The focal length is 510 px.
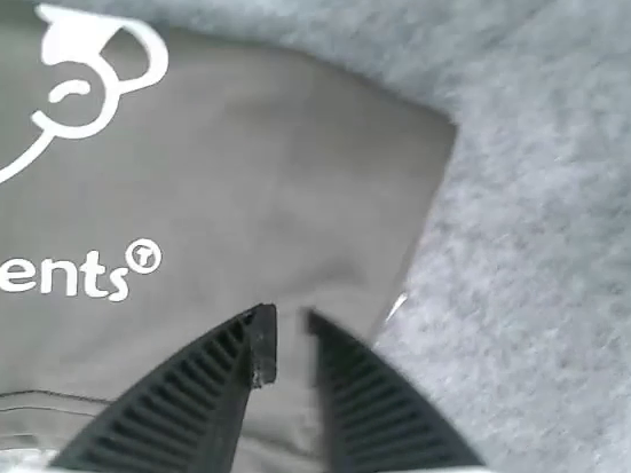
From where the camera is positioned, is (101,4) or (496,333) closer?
(101,4)

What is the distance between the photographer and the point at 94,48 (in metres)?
0.146

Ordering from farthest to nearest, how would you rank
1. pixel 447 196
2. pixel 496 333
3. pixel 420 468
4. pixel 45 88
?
pixel 496 333 > pixel 447 196 > pixel 45 88 > pixel 420 468

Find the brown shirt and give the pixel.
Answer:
(195, 225)

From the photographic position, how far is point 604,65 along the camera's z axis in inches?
6.40

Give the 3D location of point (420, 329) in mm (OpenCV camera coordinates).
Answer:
(42, 37, 208)

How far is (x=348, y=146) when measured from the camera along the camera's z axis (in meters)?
0.163

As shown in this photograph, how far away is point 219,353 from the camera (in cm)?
11.1

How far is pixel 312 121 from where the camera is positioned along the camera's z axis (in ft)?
0.522

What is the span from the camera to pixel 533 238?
0.622 ft

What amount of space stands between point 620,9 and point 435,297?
112 mm

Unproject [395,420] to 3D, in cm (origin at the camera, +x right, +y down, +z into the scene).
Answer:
(1.4, 3.3, 9.2)

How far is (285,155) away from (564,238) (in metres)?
0.106

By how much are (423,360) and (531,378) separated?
1.84 inches

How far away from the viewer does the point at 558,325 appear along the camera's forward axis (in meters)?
0.206

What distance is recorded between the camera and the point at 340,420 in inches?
3.67

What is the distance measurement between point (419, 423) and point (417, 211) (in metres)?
0.103

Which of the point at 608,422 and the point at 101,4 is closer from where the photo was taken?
the point at 101,4
